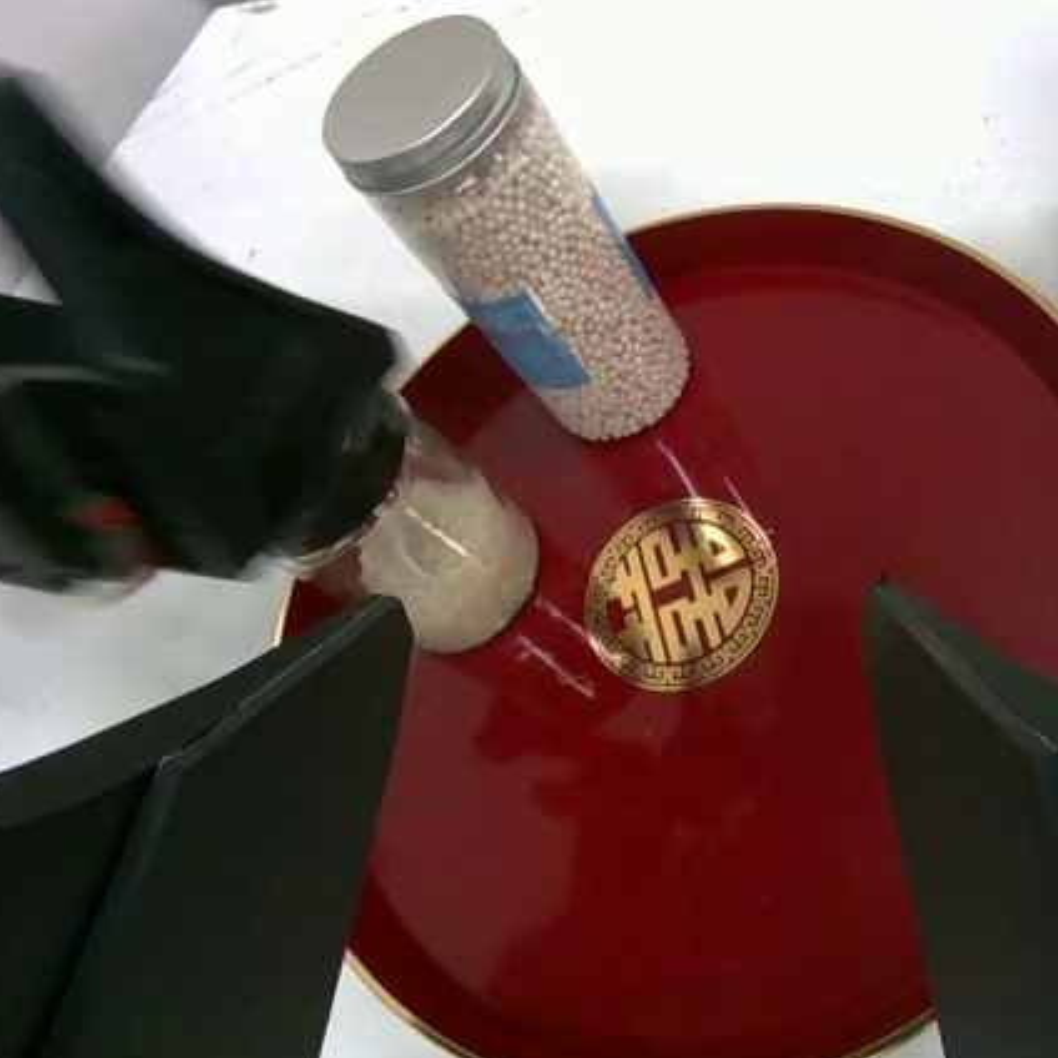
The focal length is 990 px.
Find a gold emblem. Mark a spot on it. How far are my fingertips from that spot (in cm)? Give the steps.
Where the fingertips would meet: at (632, 613), depth ≈ 14.9 cm
Gold emblem: at (679, 600), depth ≈ 33.3 cm
Forward = object depth − fingertip depth = 33.3 − 14.9 = 18.4 cm
Right of the fingertips ≈ 1.0 cm
Down from the fingertips ≈ 1.9 cm
Total distance = √(forward² + right² + down²) = √(18.4² + 1.0² + 1.9²) = 18.5 cm
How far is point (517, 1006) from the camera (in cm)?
28.5
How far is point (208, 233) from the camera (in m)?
0.564
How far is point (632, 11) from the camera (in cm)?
51.5
